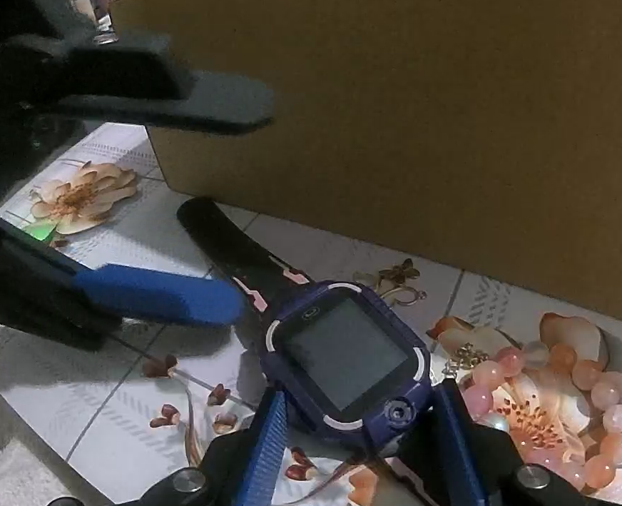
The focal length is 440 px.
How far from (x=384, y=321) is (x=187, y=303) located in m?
0.06

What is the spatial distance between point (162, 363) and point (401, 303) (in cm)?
9.1

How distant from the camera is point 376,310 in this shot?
11.9 cm

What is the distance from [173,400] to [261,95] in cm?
10.9

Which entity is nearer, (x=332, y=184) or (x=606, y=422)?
(x=606, y=422)

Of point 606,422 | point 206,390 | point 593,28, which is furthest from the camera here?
point 206,390

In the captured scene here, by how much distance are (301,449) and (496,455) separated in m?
0.07

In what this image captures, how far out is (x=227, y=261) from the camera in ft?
0.59

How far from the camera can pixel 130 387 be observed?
14.7 cm

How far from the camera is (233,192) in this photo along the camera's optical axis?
8.18 inches

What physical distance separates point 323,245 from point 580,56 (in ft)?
0.41

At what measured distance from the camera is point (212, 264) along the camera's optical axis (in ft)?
0.62

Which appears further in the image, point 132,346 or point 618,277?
point 132,346

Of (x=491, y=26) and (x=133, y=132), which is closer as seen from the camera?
(x=491, y=26)

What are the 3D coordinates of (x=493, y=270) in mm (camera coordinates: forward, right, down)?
(153, 68, 6)

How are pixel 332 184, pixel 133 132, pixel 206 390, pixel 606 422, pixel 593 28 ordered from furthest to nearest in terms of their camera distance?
pixel 133 132 > pixel 332 184 > pixel 206 390 > pixel 606 422 > pixel 593 28

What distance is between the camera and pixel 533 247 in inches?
5.31

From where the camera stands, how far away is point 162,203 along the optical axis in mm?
232

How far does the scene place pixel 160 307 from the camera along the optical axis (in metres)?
0.13

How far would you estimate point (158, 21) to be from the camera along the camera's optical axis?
0.15m

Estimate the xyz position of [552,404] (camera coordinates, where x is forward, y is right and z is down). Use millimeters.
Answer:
(116, 75, 47)

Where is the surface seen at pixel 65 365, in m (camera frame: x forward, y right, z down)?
(0.159, -0.104, 0.044)

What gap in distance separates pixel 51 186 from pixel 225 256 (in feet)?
0.60
